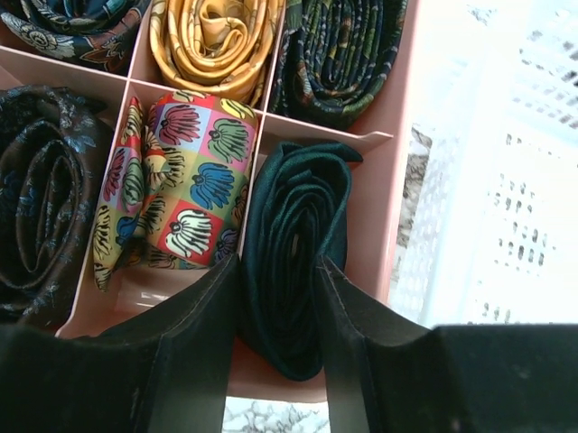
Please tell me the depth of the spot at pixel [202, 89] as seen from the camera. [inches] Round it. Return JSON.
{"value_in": 6}
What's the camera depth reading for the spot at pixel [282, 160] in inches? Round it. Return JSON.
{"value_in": 6}
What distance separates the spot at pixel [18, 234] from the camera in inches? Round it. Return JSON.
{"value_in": 6}
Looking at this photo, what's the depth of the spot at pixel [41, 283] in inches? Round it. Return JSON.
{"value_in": 6}
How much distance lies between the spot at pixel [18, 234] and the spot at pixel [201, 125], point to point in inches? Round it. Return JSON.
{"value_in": 4}
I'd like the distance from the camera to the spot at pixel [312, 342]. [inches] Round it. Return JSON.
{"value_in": 6}
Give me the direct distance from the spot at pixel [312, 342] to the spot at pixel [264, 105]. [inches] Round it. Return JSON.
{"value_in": 4}
